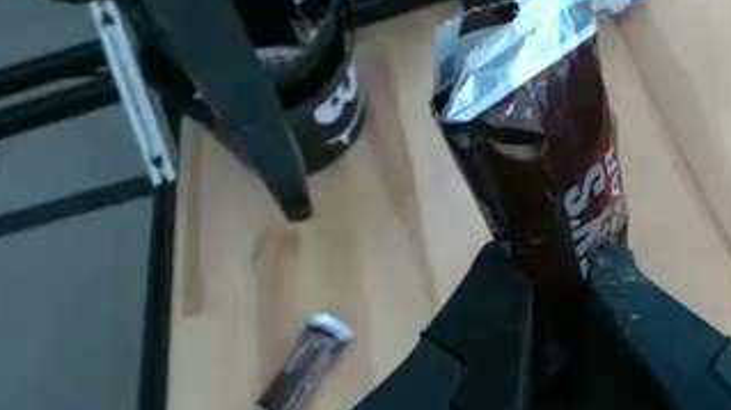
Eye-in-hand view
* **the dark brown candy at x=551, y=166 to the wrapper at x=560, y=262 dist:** 0.5 inches
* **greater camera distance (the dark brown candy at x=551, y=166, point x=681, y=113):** Point x=681, y=113
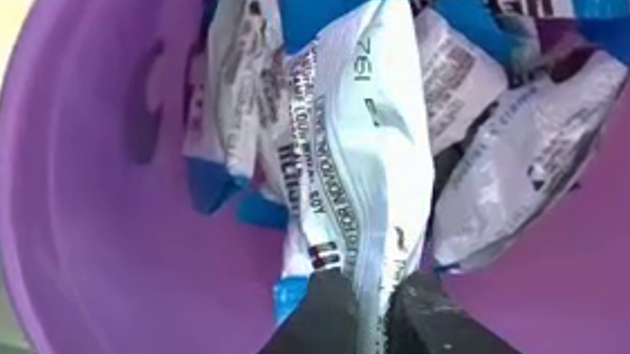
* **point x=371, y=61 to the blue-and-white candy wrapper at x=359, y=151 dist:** 0.5 inches
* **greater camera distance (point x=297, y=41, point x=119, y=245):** Point x=119, y=245
